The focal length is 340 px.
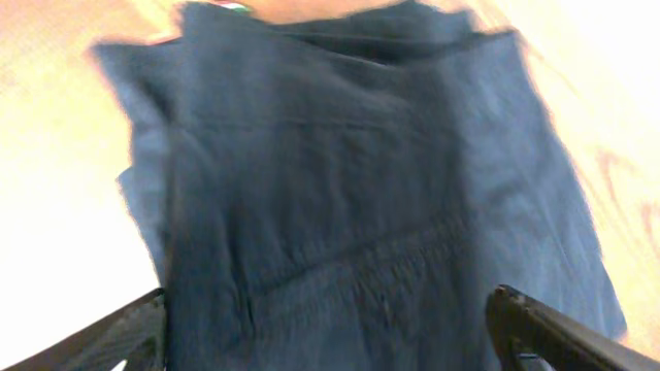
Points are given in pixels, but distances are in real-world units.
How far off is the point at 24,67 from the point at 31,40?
19 millimetres

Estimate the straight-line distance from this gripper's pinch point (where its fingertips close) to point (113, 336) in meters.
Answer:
0.05

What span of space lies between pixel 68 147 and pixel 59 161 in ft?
0.03

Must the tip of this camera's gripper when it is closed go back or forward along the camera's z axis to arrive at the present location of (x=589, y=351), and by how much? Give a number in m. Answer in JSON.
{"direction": "back", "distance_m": 0.035}

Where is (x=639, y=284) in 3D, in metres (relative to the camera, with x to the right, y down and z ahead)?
(0.350, 0.112, 0.378)

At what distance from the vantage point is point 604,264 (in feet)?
1.20

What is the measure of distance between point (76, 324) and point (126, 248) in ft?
0.17

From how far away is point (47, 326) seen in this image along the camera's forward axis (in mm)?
204

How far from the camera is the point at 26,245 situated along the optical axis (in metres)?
0.21

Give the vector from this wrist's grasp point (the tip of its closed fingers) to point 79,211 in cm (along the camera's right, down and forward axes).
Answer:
(-16.4, -1.7, 12.1)

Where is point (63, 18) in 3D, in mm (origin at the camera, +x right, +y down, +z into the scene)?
(-184, -115, 226)

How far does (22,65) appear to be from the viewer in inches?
8.49

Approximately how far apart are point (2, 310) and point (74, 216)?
0.06m

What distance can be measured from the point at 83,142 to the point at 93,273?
0.284ft

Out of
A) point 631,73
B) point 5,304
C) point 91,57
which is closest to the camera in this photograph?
point 5,304

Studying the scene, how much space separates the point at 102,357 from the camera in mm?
66

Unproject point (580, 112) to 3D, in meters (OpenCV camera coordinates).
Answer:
(0.281, -0.084, 0.377)

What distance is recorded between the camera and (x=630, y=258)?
378 millimetres

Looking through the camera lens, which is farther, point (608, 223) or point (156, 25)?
point (608, 223)

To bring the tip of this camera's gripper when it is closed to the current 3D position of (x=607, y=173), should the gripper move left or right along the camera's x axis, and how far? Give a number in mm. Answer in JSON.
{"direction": "right", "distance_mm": 317}

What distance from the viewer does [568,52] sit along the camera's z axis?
14.98 inches

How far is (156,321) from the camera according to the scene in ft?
0.28

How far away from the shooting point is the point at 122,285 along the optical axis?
0.22m

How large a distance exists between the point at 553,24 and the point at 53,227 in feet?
1.66

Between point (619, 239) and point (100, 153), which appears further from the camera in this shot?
point (619, 239)

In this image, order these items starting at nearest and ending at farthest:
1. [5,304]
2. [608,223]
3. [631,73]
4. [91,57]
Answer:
[5,304], [91,57], [608,223], [631,73]

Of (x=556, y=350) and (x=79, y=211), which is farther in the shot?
(x=79, y=211)
